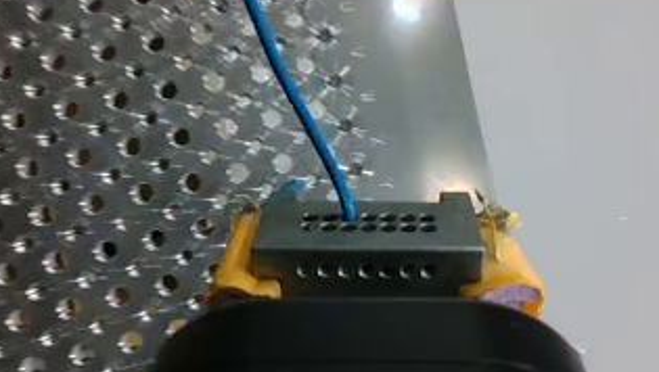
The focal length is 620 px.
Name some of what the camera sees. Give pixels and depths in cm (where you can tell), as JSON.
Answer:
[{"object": "perforated tabletop", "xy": [51, 147], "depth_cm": 26.4}, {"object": "black connector", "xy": [365, 243], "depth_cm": 11.7}, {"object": "blue cable", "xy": [285, 84]}]

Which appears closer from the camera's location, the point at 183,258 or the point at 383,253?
the point at 383,253

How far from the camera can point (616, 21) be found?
300 mm

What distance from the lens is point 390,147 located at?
28.1cm

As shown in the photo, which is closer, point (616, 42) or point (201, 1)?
point (201, 1)

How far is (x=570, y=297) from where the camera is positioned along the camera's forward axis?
30.7 centimetres

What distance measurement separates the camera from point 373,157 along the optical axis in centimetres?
28.0

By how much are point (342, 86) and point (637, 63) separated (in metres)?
0.149

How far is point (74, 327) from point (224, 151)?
0.095 metres

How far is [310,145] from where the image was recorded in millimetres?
276

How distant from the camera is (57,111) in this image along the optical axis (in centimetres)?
26.4

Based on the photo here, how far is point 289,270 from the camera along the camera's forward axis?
118 mm

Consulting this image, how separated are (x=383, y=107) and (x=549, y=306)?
130 mm

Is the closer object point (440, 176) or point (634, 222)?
point (440, 176)

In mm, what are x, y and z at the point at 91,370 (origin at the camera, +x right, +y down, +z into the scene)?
(-99, 77, 268)

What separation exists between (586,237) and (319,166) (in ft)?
0.459

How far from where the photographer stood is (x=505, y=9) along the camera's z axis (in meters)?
0.291

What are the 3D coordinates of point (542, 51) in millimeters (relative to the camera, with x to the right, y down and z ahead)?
(102, -64, 295)
